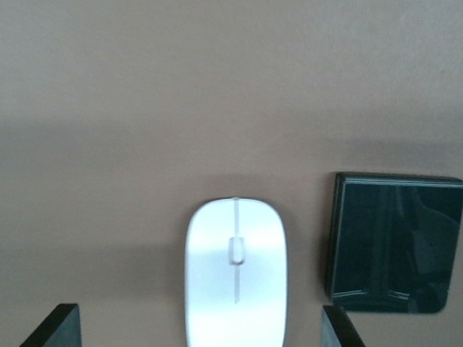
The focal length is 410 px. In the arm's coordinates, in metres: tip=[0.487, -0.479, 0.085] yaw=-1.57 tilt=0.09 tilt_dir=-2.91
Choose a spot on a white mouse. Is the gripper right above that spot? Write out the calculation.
White mouse: at (236, 282)
Spot straight below the gripper: (205, 266)
Offset right in the image ≈ 0.017 m
Offset up in the image ≈ -0.010 m
Image right, in the arm's axes = (cos(yaw), sin(yaw)) = (cos(-1.57), sin(-1.57)) = (0.001, -1.000)
Image up, in the arm's axes = (-sin(yaw), cos(yaw)) = (1.000, 0.001)
Move = offset right × image right + offset up × image up = 0.017 × (0.001, -1.000) + (-0.010) × (1.000, 0.001) = (-0.010, -0.017) m
Target = tip + move = (0.487, -0.479) + (-0.010, -0.017) = (0.477, -0.496) m
Distance to move = √((-0.010)² + (-0.017)²) = 0.01972 m
Lined up (within 0.02 m)? 0.01972 < 0.02, so yes
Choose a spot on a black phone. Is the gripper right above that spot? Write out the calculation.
Black phone: at (396, 242)
Spot straight below the gripper: (205, 266)
Offset right in the image ≈ 0.109 m
Offset up in the image ≈ 0.008 m
Image right, in the arm's axes = (cos(yaw), sin(yaw)) = (cos(-1.57), sin(-1.57)) = (0.001, -1.000)
Image up, in the arm's axes = (-sin(yaw), cos(yaw)) = (1.000, 0.001)
Move = offset right × image right + offset up × image up = 0.109 × (0.001, -1.000) + 0.008 × (1.000, 0.001) = (0.008, -0.109) m
Target = tip + move = (0.487, -0.479) + (0.008, -0.109) = (0.495, -0.588) m
Distance to move = √(0.008² + (-0.109)²) = 0.109 m
Lined up (within 0.02 m)? 0.109 ≥ 0.02, so no
